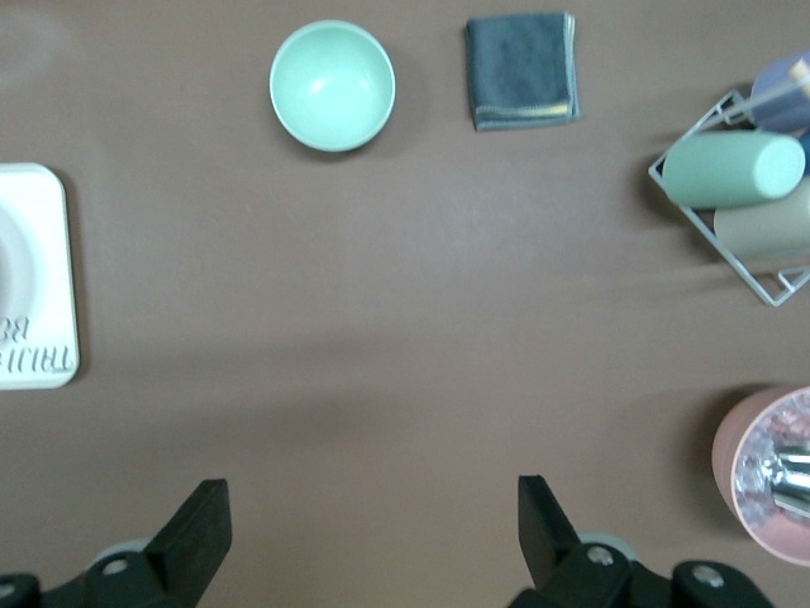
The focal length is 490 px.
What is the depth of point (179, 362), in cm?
59.9
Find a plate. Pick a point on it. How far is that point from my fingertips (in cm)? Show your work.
Where the fingertips would meet: pixel (375, 484), depth ≈ 16.4 cm
Plate: pixel (38, 309), depth ≈ 59.0 cm
Ahead = object depth − fingertip depth = 59.0 − 16.4 = 42.6 cm
Right of the fingertips ≈ -43.9 cm
Down from the fingertips ≈ -5.5 cm
Total distance = √(ahead² + right² + down²) = √(42.6² + (-43.9)² + (-5.5)²) = 61.4 cm
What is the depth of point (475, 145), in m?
0.579
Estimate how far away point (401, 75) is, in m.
0.574
